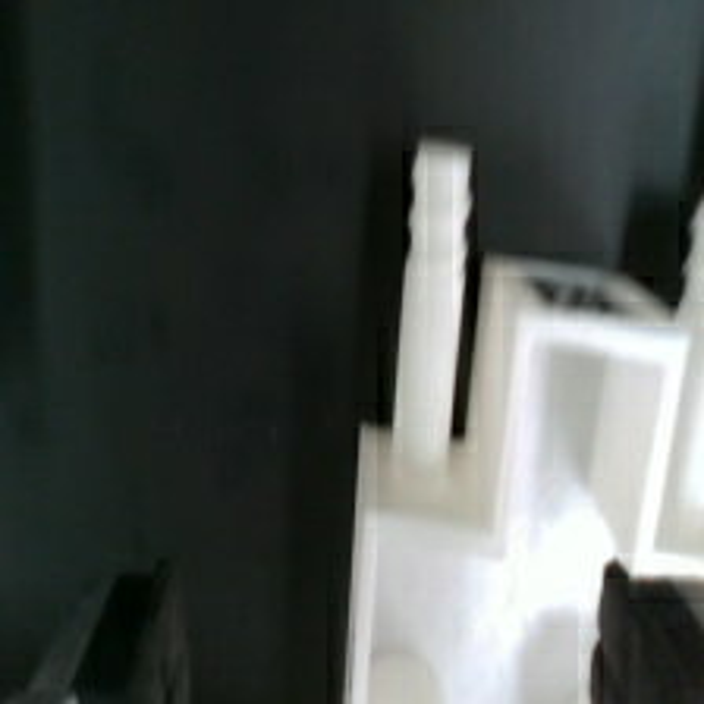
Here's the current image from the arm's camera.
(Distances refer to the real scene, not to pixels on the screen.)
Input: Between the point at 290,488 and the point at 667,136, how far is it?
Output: 11.8 centimetres.
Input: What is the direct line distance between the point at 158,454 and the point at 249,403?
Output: 2.8 centimetres.
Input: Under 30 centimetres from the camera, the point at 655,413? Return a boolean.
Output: True
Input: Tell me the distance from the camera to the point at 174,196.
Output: 13.3 centimetres.
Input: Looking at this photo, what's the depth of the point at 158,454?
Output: 14.6 centimetres.
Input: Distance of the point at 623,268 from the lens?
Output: 13.9 centimetres.
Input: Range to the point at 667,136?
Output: 13.3 centimetres.
